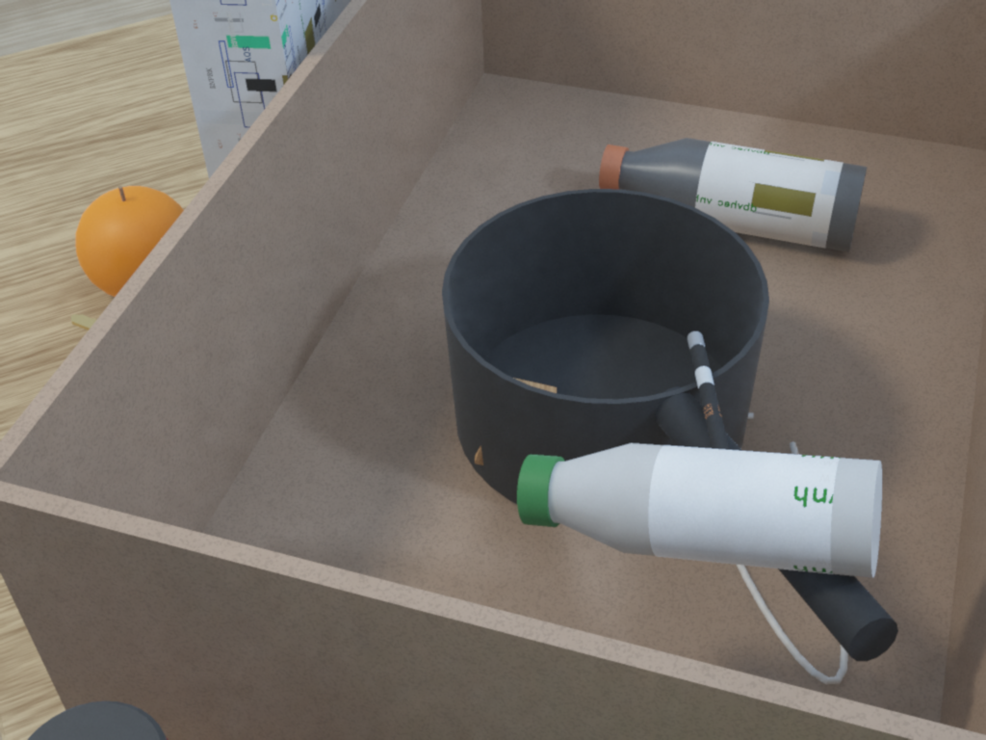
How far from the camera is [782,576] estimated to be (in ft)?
2.235

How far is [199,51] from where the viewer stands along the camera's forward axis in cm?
73.8

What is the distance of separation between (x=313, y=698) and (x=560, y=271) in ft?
1.095

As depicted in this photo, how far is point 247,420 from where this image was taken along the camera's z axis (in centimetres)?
74.0

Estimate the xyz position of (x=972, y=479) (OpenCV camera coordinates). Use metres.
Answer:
(0.250, 0.057, 0.695)

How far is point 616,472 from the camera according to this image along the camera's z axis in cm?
53.6

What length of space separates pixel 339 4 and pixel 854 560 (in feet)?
1.714

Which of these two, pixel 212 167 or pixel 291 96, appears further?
pixel 212 167

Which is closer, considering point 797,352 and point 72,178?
point 797,352

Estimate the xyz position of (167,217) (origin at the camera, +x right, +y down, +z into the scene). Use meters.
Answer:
(-0.201, -0.094, 0.821)

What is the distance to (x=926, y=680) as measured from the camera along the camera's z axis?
0.635 metres

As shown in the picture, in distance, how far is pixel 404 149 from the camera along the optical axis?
89.4 cm

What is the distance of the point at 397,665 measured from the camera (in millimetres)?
502

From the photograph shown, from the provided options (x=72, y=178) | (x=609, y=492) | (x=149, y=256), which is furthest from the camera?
(x=72, y=178)

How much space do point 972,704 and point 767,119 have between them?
541mm

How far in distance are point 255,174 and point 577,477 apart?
0.839 ft

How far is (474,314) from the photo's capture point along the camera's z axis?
76.2 centimetres
